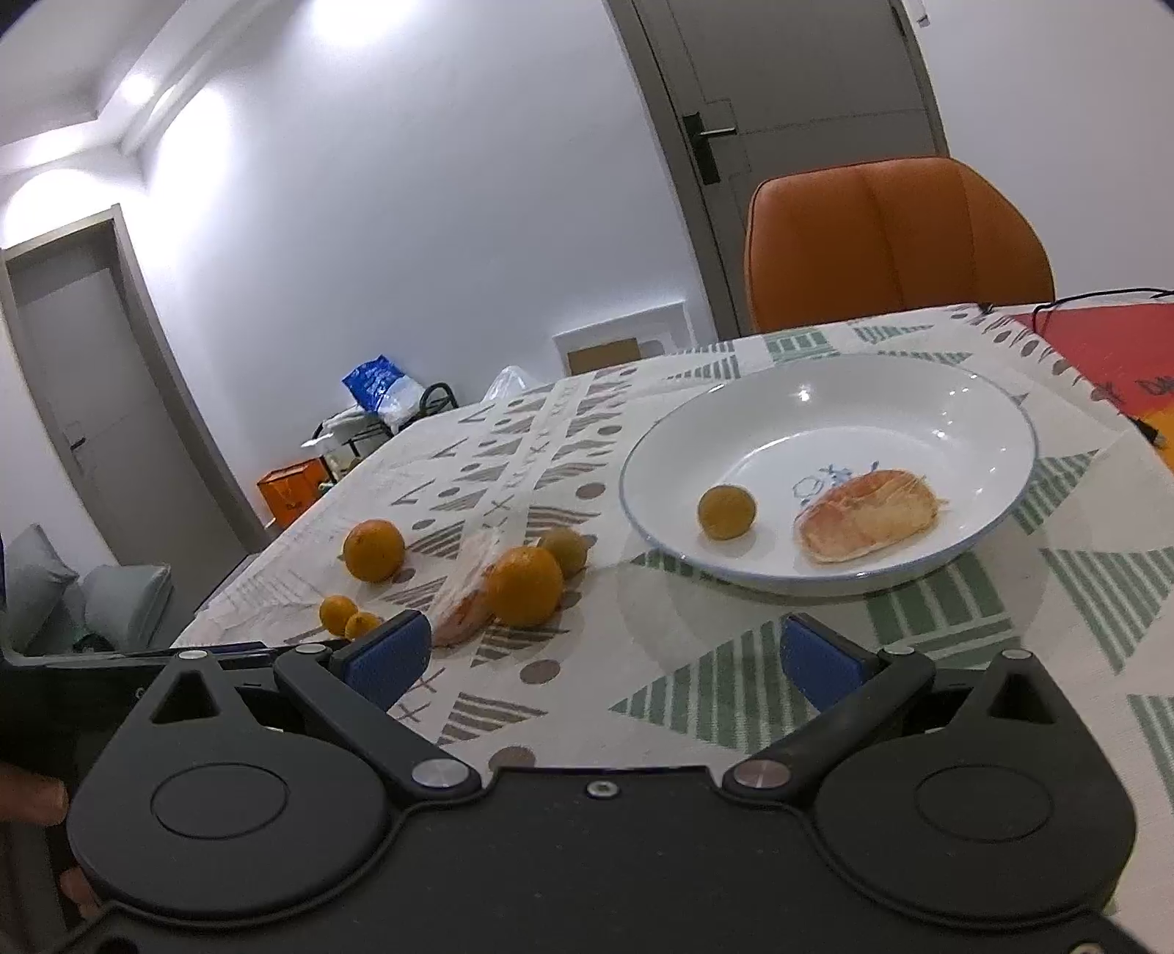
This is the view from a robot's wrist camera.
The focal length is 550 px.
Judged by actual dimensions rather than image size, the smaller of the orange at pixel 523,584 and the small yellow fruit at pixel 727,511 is the small yellow fruit.
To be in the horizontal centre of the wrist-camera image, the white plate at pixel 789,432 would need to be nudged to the left.
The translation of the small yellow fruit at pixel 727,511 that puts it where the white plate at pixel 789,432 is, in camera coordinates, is 5.5 centimetres right, 4.5 centimetres up and 6.7 centimetres forward.
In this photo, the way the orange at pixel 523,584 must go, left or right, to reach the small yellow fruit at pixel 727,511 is right.
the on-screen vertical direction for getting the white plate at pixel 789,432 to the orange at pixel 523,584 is down
